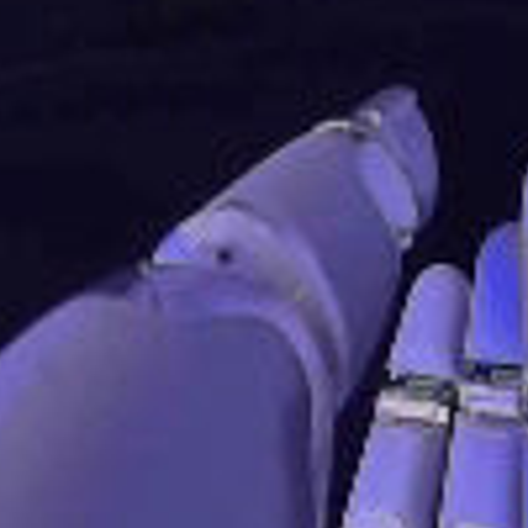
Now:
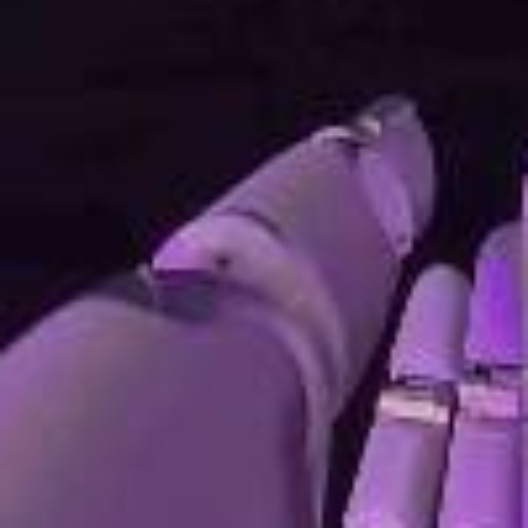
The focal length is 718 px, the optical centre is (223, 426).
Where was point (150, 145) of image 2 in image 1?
[141, 98]
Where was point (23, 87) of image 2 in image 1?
[13, 50]
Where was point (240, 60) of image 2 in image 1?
[228, 11]
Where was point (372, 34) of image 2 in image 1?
out of view
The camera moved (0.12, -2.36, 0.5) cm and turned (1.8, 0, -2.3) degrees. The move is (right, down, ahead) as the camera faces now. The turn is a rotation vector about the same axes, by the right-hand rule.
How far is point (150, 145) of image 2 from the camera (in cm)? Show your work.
Match in image 1: (141, 98)
Lens distortion: too large to triangulate
Depth by eye ≈ 80.8 cm
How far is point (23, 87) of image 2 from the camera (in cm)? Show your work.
Match in image 1: (13, 50)
Lens distortion: too large to triangulate
Depth by eye ≈ 88.7 cm
